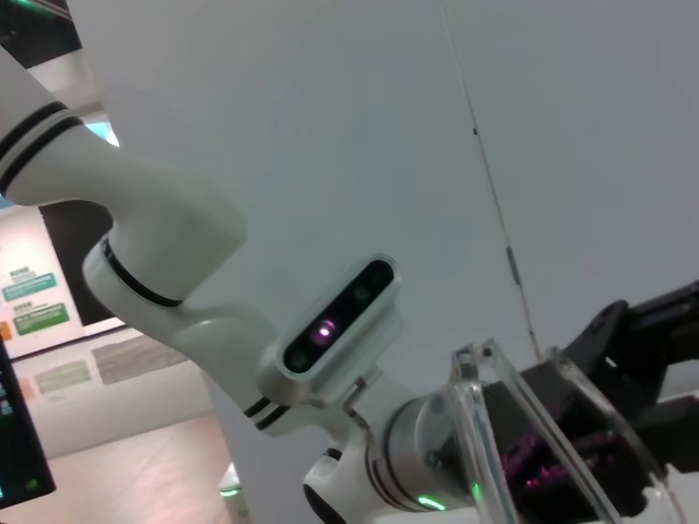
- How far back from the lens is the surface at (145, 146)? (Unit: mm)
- 769 mm
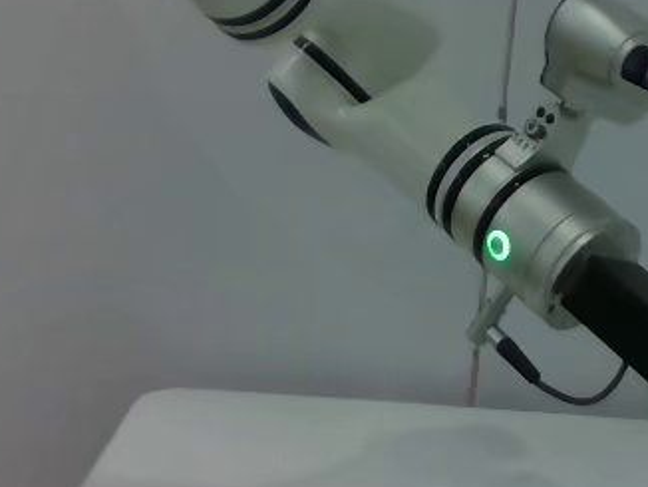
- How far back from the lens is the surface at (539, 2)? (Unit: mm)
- 777 mm
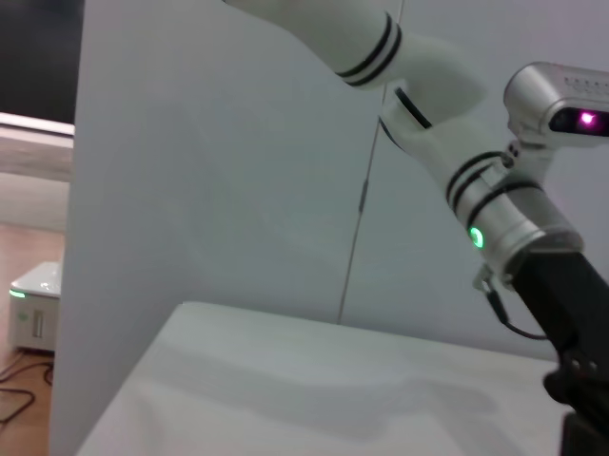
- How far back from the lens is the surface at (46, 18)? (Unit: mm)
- 5081 mm
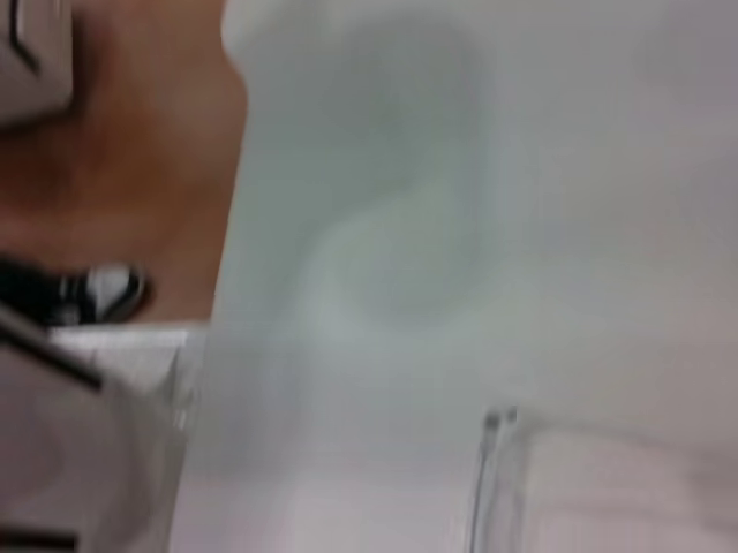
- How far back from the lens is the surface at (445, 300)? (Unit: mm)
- 308 mm
